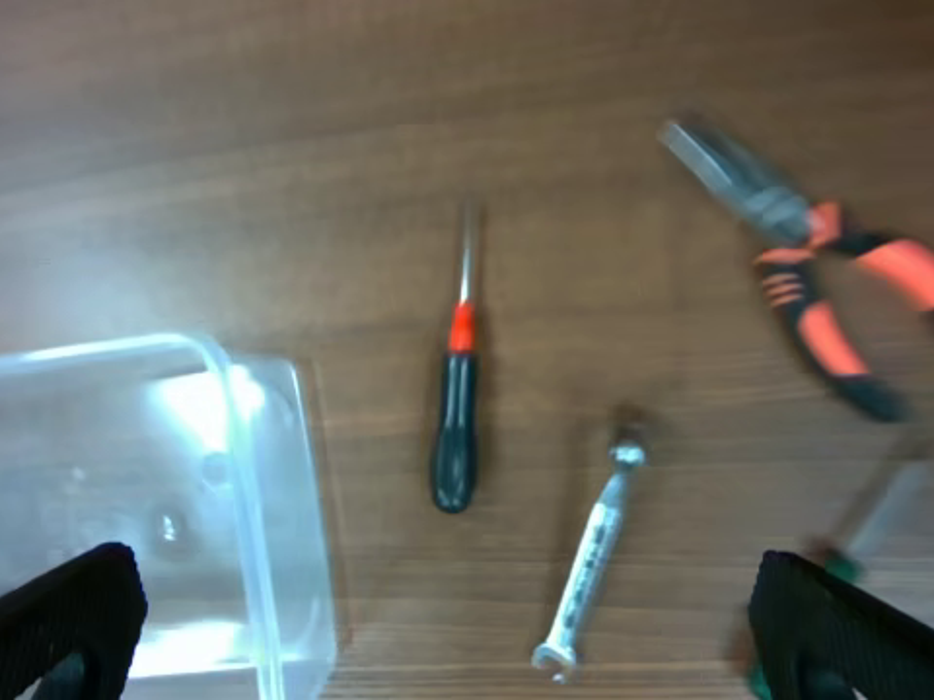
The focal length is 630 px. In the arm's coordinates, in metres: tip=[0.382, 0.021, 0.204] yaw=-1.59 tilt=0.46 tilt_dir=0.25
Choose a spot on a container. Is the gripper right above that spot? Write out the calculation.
Container: at (20, 457)
Going straight down, the gripper lands at: (505, 427)
Error right in the picture: about -0.271 m
Error up in the picture: about -0.024 m
Picture right, in the arm's axes = (cos(yaw), sin(yaw)) = (cos(-1.59), sin(-1.59)) = (-0.019, -1.000)
Picture up, in the arm's axes = (-sin(yaw), cos(yaw)) = (1.000, -0.019)
Move = error right * picture right + error up * picture up = -0.271 * (-0.019, -1.000) + (-0.024) * (1.000, -0.019) = (-0.019, 0.271) m
New position = tip + move = (0.382, 0.021) + (-0.019, 0.271) = (0.363, 0.292) m
Length of the move = sqrt((-0.019)^2 + 0.271^2) = 0.272 m
Lined up (within 0.02 m)? 0.272 >= 0.02, so no
